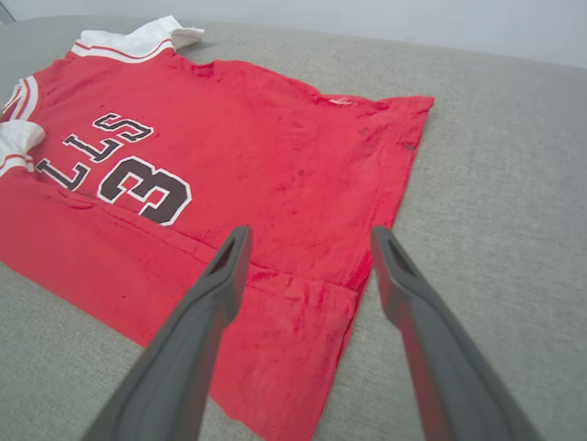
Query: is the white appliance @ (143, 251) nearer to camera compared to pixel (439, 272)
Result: No white appliance in view, so I can't say.
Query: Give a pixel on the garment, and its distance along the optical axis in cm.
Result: (260, 154), 24.5 cm
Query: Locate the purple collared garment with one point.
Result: I can't spot any purple collared garment.
